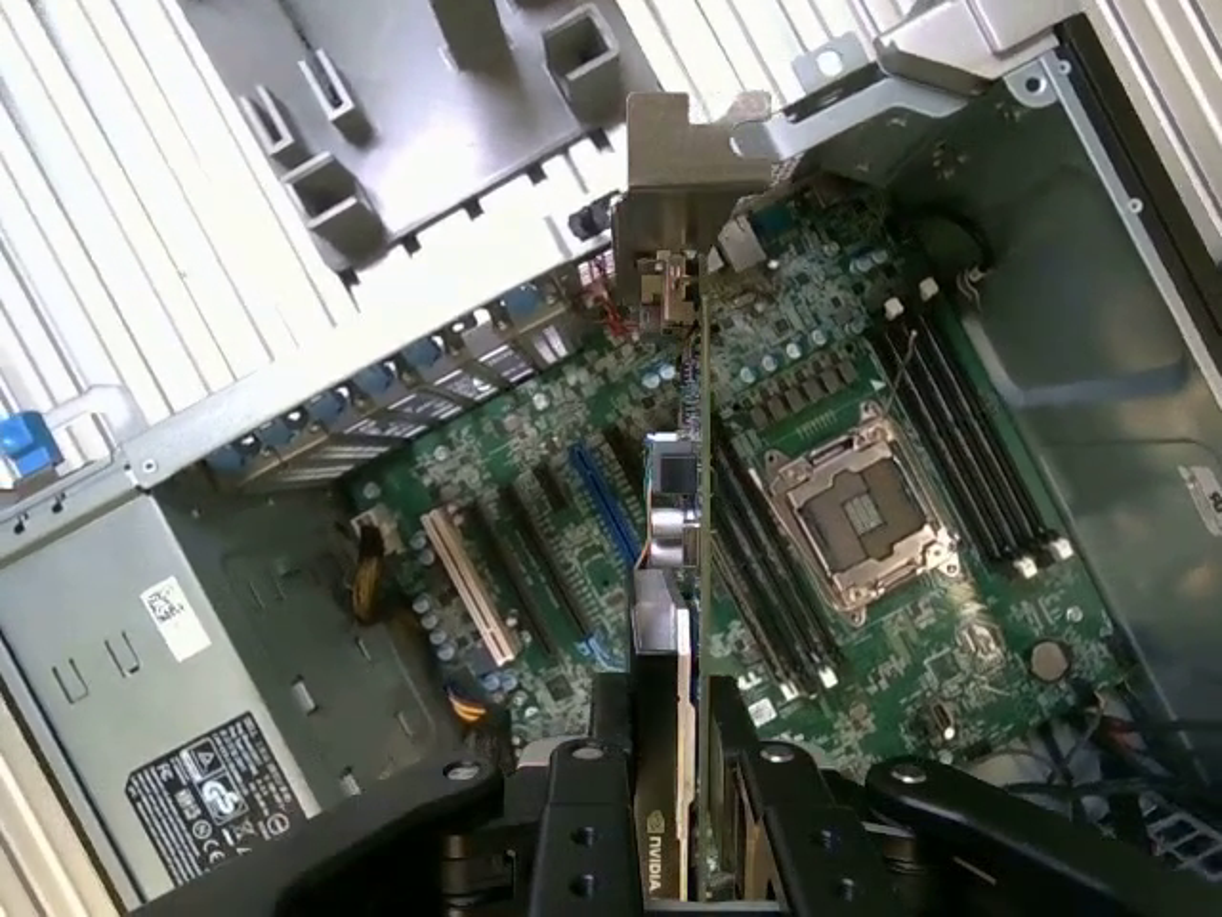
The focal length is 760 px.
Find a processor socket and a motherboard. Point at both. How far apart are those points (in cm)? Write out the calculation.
Processor socket: at (854, 505), depth ≈ 38.8 cm
Motherboard: at (909, 606), depth ≈ 39.0 cm
Gap in the image plane ≈ 6.0 cm
Depth gap = 39.0 - 38.8 = 0.2 cm
Straight-line distance = √(gap in the image plane² + depth gap²) = √(6.0² + 0.2²) = 6.0 cm
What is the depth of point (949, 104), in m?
0.254
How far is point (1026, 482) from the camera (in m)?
0.388
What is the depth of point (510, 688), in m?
0.387
